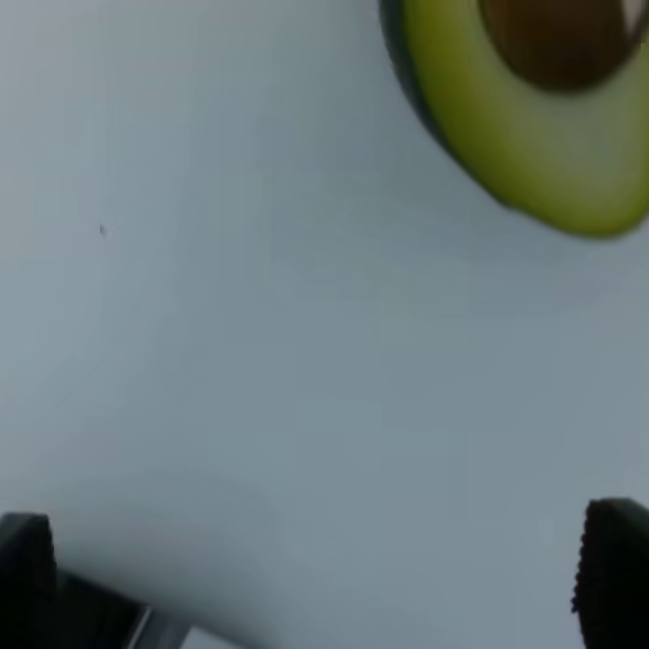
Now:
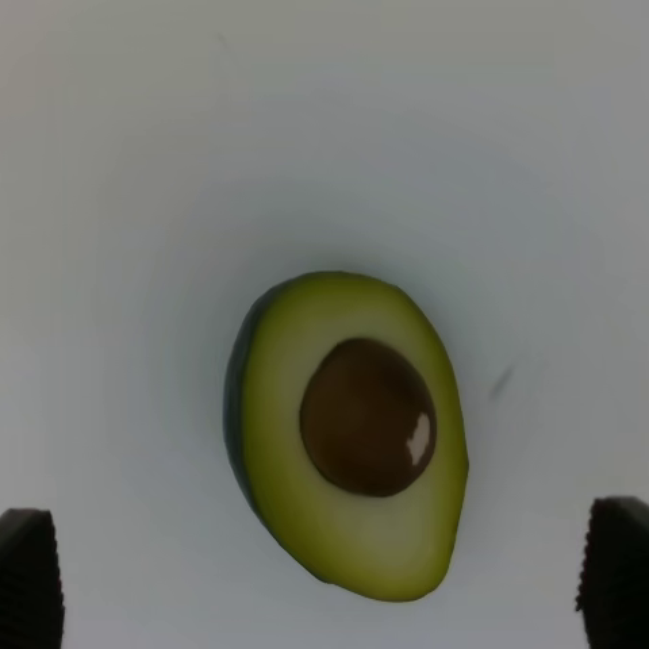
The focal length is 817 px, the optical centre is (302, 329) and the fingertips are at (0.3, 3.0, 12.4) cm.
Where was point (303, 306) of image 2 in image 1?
out of view
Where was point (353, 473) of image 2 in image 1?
[546, 53]
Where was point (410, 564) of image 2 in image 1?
[610, 188]
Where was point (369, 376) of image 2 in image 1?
out of view
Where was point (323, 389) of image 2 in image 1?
out of view
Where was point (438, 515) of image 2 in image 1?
out of view
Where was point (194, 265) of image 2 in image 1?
out of view
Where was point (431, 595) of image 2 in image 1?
[634, 237]
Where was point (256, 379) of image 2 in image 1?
out of view
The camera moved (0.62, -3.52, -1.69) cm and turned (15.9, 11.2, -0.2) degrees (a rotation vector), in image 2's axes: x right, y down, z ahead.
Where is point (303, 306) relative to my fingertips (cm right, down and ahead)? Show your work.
In image 1: out of view, so can't triangulate
Depth by eye ≈ 19.8 cm
Right of the camera = (x − centre x) × depth / focal length = (303 − 302) × 19.8 / 817 = 0.0 cm
Down from the camera = (y − centre y) × depth / focal length = (306 − 329) × 19.8 / 817 = -0.6 cm
From the fingertips = (right, down, depth) − fingertips = (0.0, -0.6, 19.8) − (0.3, 3.0, 12.4) = (-0.3, -3.6, 7.4) cm
Between the fingers? no
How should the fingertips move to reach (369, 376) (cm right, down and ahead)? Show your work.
In image 1: out of view, so can't triangulate
Depth by eye ≈ 19.8 cm
Right of the camera = (x − centre x) × depth / focal length = (369 − 302) × 19.8 / 817 = 1.6 cm
Down from the camera = (y − centre y) × depth / focal length = (376 − 329) × 19.8 / 817 = 1.1 cm
From the fingertips = (right, down, depth) − fingertips = (1.6, 1.1, 19.8) − (0.3, 3.0, 12.4) = (1.3, -1.9, 7.4) cm
Between the fingers? no
